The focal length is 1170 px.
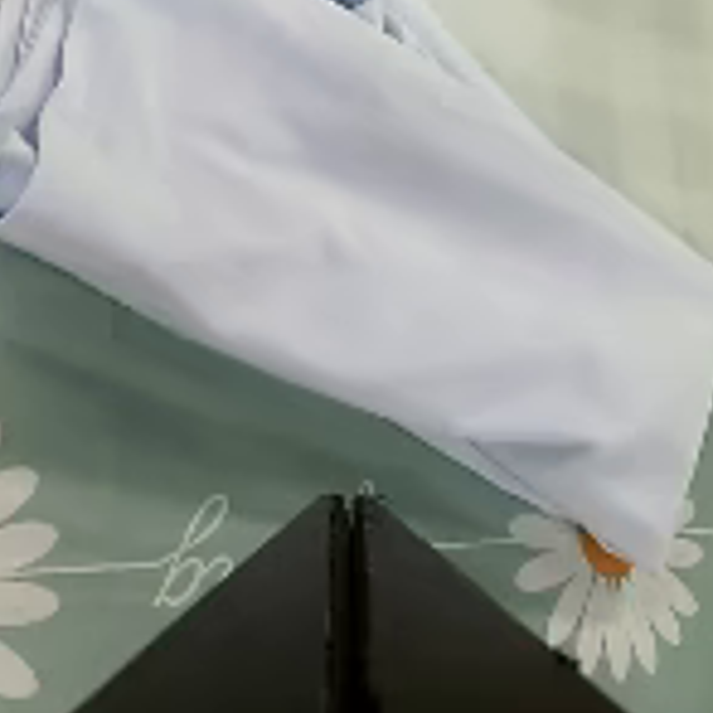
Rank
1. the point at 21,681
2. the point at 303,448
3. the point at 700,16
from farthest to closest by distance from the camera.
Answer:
1. the point at 700,16
2. the point at 303,448
3. the point at 21,681

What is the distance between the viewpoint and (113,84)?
1.231ft

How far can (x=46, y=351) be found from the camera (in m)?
0.381

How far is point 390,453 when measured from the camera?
0.453m

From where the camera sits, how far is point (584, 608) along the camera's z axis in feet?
1.635

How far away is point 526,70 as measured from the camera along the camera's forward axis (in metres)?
0.541

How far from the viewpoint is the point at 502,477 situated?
1.507 feet

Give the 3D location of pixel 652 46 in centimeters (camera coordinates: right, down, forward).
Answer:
(15.3, -16.0, 60.0)

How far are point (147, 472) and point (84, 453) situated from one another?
23 millimetres

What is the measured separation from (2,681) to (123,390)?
0.329 feet

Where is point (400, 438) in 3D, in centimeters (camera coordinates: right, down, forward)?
(1.7, 3.2, 45.7)

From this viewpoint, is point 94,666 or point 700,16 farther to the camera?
point 700,16

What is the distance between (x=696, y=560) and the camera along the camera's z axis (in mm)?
549

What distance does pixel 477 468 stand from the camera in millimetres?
453

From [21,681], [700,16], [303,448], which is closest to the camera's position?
[21,681]

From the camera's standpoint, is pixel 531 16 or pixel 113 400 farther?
pixel 531 16

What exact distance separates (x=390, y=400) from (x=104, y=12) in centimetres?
15.9

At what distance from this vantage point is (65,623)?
0.366m

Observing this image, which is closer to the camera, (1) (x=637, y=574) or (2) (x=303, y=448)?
(2) (x=303, y=448)

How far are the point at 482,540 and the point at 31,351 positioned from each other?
198 mm

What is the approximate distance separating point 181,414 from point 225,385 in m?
0.021

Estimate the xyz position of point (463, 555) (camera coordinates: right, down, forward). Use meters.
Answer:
(0.043, 0.079, 0.465)
